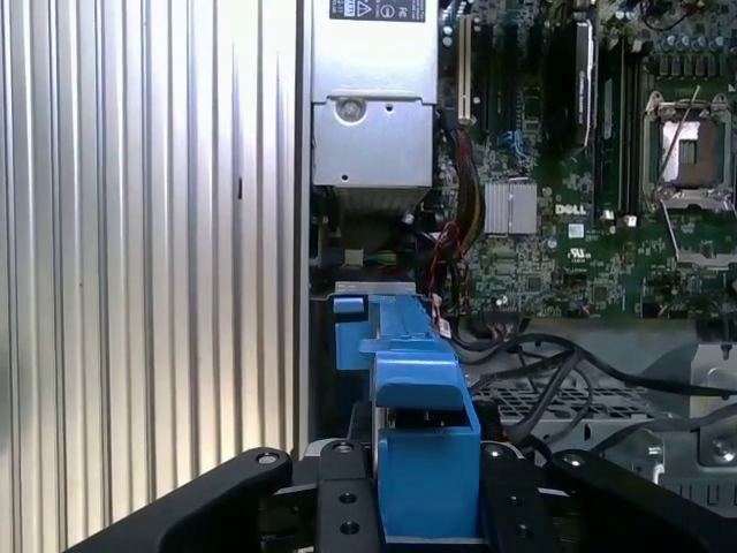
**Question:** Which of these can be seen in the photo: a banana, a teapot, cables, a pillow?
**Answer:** Cables

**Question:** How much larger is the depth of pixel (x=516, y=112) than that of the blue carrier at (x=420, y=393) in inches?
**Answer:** 10.8 inches

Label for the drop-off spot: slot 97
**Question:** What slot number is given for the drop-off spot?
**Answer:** The drop-off spot is slot 97.

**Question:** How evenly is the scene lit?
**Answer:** Unevenly, brighter on the left

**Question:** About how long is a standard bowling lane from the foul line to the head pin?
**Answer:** It is about 18.3 metres, or 60 feet, long.

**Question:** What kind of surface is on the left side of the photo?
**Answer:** A ridged, silvery metal surface

